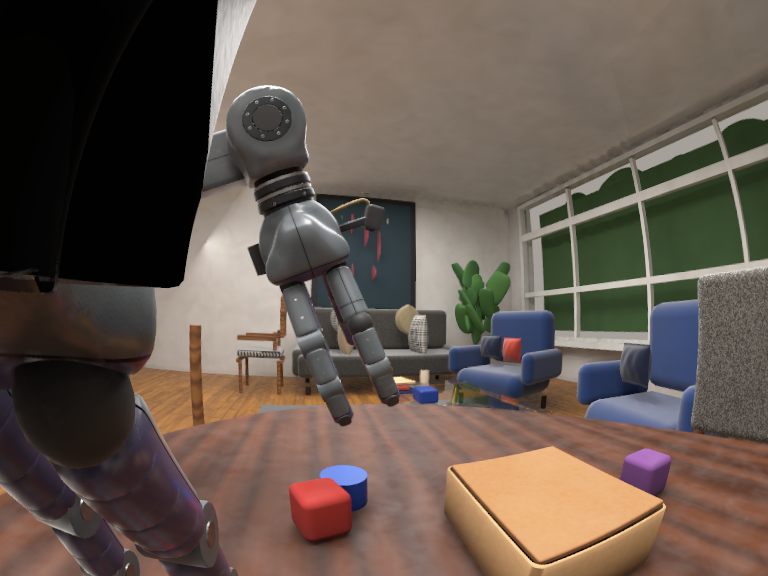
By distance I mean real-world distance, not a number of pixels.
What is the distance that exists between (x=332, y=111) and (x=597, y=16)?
2685mm

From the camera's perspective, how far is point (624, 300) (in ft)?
12.151

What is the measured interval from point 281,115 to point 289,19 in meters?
2.475

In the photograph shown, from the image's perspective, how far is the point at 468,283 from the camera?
4.885m

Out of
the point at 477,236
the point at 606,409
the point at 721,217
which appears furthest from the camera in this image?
the point at 477,236

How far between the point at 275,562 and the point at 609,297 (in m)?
5.010

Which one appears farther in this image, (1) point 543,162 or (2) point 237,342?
(2) point 237,342

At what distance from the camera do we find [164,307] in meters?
4.584

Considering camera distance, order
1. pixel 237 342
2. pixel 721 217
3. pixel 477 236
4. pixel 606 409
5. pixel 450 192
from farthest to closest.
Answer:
pixel 477 236, pixel 450 192, pixel 237 342, pixel 721 217, pixel 606 409

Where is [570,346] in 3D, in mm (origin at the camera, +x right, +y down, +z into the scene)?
(2610, 819, 4113)

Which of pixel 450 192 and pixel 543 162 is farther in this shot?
pixel 450 192

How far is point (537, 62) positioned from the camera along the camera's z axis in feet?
7.149

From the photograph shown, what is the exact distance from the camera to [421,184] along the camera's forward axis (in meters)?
5.164

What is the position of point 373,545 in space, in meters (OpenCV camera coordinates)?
(-0.010, 0.240, 0.245)

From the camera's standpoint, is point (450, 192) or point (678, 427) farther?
point (450, 192)

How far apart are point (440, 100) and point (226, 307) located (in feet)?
13.797

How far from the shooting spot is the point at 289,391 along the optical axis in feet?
13.034

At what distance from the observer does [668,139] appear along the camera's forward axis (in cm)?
250.7

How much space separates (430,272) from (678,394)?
13.946ft

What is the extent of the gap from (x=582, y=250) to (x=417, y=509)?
528.1 centimetres

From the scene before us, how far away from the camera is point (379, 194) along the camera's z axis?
5590 mm

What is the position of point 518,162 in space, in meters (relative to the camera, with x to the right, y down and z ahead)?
(1.866, -1.742, 4.141)

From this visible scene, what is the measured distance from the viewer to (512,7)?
5.373 feet
